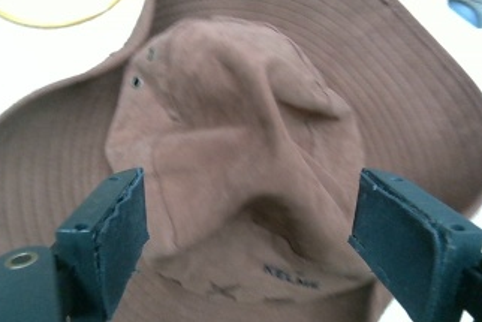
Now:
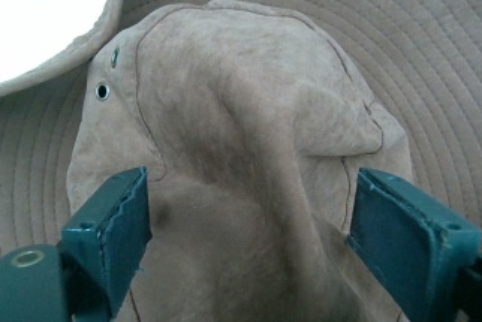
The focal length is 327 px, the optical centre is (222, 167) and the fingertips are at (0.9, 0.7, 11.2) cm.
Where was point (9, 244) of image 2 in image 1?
[57, 206]
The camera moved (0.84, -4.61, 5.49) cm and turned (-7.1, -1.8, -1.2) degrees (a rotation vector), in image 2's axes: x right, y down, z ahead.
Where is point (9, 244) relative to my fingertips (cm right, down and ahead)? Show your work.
Match in image 1: (57, 206)
Lens distortion: small
Corrected for the turn = (57, 206) rotated by (7.1, 1.8, 1.2) degrees = (70, 162)
Parallax in y = 162 − 244 = -82 px
Pixels from centre = 162 − 167 = -5 px
Depth = (focal length × move down − pixels from centre × move ahead) ÷ parallax = (327 × (-4.61) − (-5) × 5.49) ÷ (-82) = (-1507.47 − (-27.45)) ÷ (-82) = -1480.02 ÷ (-82) = 18.0 cm
Right of the camera ≈ -11.9 cm
Down from the camera ≈ 4.3 cm
From the fingertips = (right, down, depth) − fingertips = (-11.9, 4.3, 18.0) − (0.9, 0.7, 11.2) = (-12.8, 3.6, 6.8) cm
Between the fingers? no
